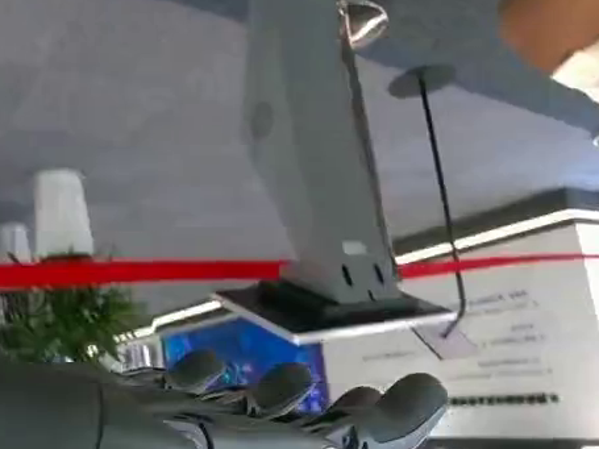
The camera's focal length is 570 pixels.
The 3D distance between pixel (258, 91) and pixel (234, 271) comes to 47 cm.
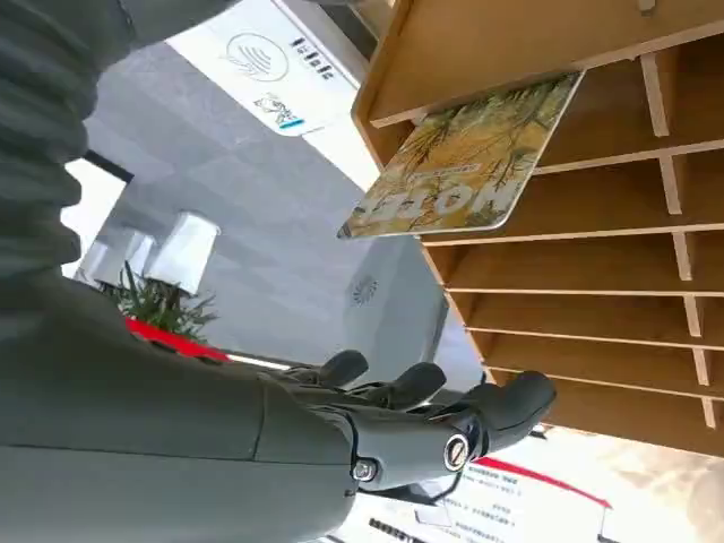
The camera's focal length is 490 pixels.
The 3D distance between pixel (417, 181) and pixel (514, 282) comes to 8 cm.
